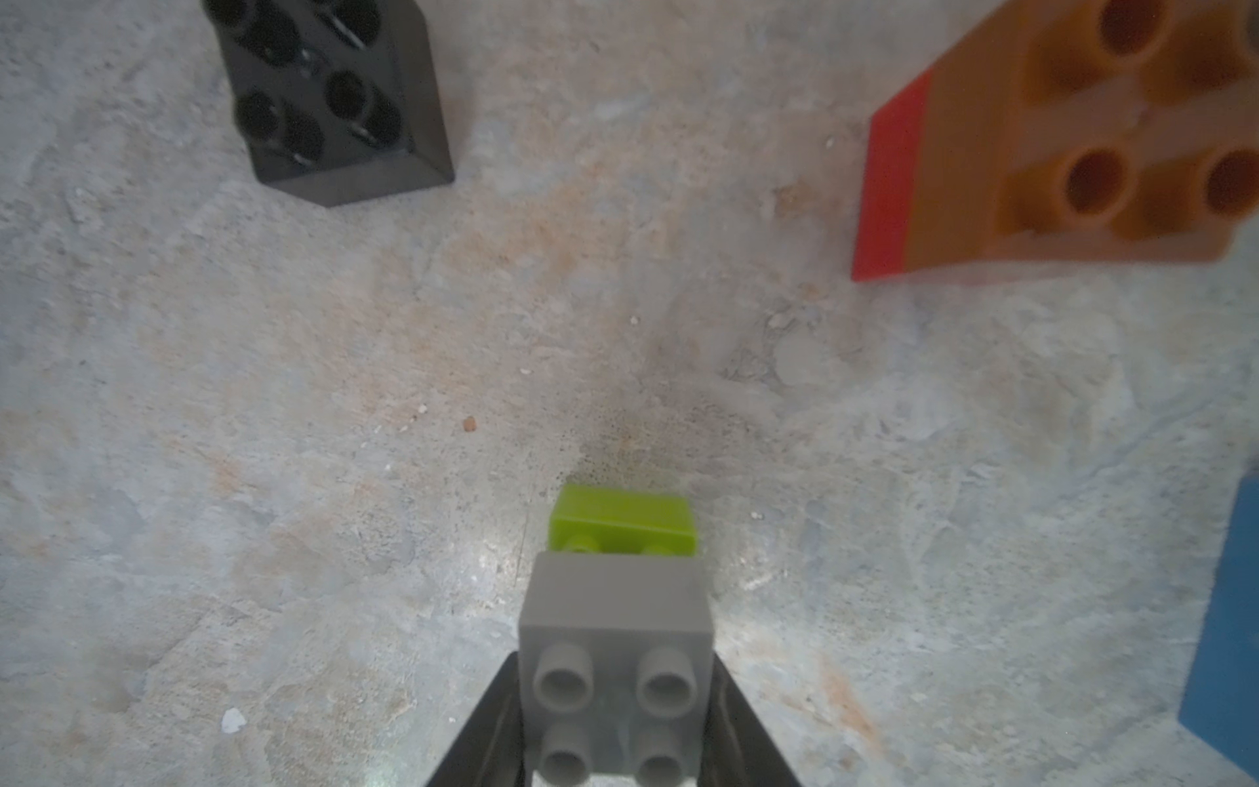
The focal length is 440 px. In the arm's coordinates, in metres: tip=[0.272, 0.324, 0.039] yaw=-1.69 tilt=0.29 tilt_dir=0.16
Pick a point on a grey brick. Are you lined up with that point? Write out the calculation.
Grey brick: at (616, 614)
Going straight down, the gripper lands at: (612, 666)
Offset right in the picture ≈ 0.002 m
Offset up in the picture ≈ 0.022 m
Picture right, in the arm's axes = (cos(yaw), sin(yaw)) = (cos(-1.69), sin(-1.69)) = (-0.119, -0.993)
Picture up, in the arm's axes = (-sin(yaw), cos(yaw)) = (0.993, -0.119)
Move = offset right * picture right + offset up * picture up = 0.002 * (-0.119, -0.993) + 0.022 * (0.993, -0.119) = (0.022, -0.005) m
Target = tip + move = (0.272, 0.324) + (0.022, -0.005) = (0.294, 0.319) m
Length of the move = sqrt(0.022^2 + (-0.005)^2) = 0.023 m
Lined up (within 0.02 m)? 0.023 >= 0.02, so no
